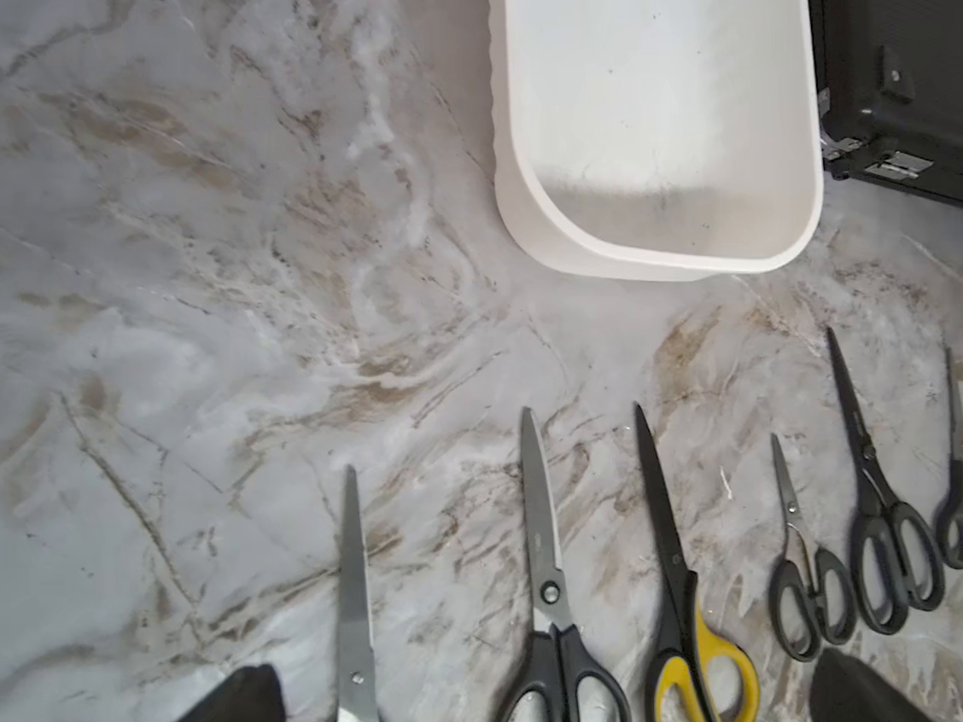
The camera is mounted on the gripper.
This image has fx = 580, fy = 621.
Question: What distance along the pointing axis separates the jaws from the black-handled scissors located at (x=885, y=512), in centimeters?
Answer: Looking down the gripper's axis, the fingertips are behind the black-handled scissors located at (x=885, y=512) by 21.5 cm.

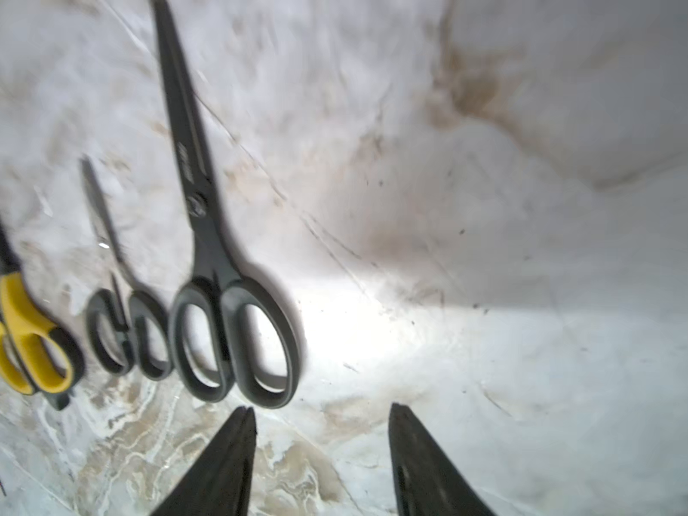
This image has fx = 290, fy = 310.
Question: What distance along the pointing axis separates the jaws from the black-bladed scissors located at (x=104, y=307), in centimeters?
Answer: Looking down the gripper's axis, the fingertips are behind the black-bladed scissors located at (x=104, y=307) by 7.1 cm.

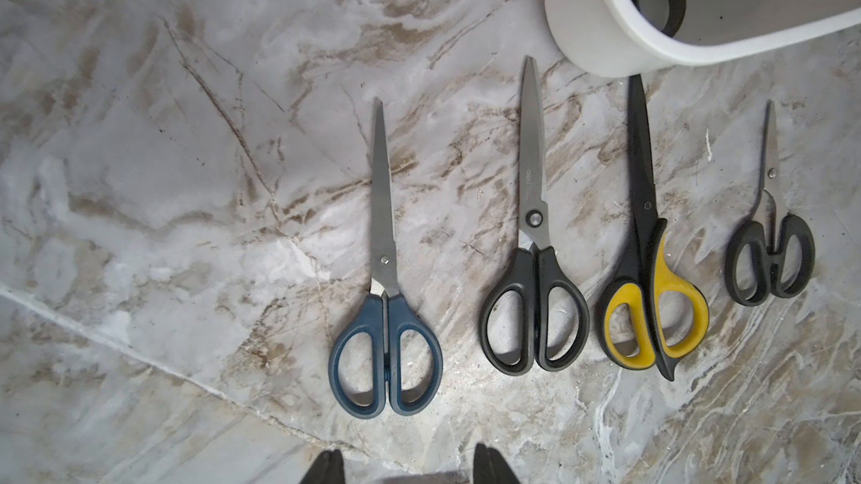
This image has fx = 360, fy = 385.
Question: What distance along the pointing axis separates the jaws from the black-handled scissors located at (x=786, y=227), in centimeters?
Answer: Looking down the gripper's axis, the fingertips are behind the black-handled scissors located at (x=786, y=227) by 14.6 cm.

